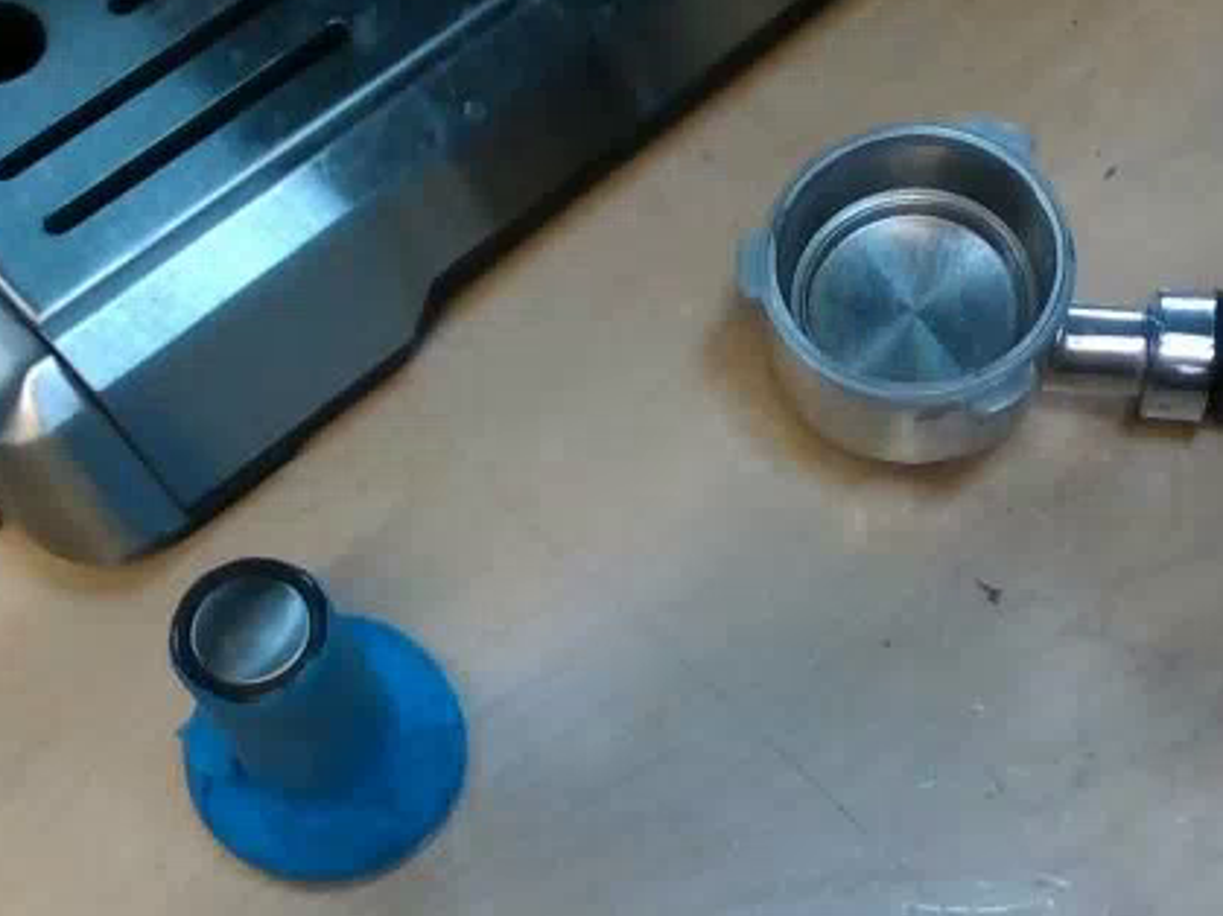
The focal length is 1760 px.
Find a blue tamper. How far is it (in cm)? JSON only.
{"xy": [328, 730], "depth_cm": 29.2}
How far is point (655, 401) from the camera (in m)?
0.368
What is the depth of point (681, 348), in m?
0.372
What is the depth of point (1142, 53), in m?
0.401
